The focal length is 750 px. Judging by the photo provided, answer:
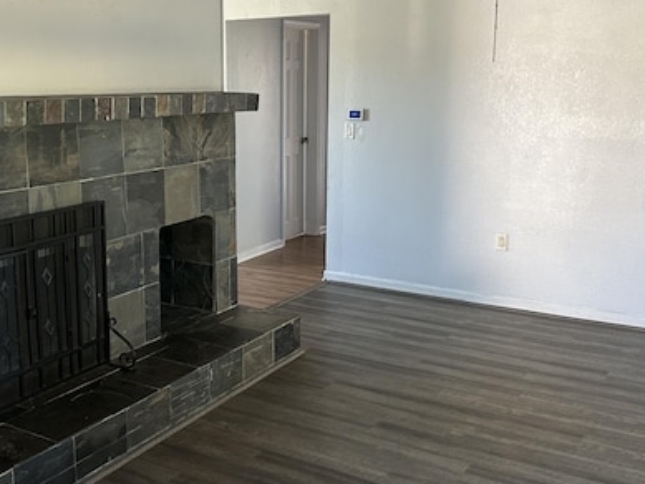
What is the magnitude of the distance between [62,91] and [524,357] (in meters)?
2.90

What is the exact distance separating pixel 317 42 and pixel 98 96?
4766 millimetres

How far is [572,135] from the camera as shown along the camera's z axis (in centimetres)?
492

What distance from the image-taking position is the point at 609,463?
3.24 m

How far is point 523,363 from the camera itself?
14.1 ft

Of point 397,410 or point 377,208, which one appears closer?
point 397,410

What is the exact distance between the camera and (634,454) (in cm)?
332

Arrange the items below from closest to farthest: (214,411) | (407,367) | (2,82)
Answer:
(2,82), (214,411), (407,367)

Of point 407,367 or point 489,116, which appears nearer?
point 407,367

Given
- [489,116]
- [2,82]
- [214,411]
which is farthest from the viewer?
[489,116]

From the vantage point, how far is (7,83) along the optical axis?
9.67 ft

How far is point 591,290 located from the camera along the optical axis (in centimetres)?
505

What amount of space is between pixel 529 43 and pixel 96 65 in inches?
113

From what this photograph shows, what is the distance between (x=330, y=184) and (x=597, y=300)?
201 cm

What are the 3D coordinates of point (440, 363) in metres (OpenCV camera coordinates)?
(0.64, 0.67, 4.27)

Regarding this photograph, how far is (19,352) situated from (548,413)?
2.43 m

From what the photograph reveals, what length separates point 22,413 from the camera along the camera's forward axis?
2.94 m

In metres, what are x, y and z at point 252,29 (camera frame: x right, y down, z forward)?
(-0.60, -1.84, 6.39)

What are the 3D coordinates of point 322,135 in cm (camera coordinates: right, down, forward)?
(-1, -110, 766)

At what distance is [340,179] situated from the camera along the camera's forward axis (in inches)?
225

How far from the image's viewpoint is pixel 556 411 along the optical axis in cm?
371

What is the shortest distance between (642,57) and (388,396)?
2584 millimetres

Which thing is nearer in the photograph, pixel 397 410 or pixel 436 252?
pixel 397 410
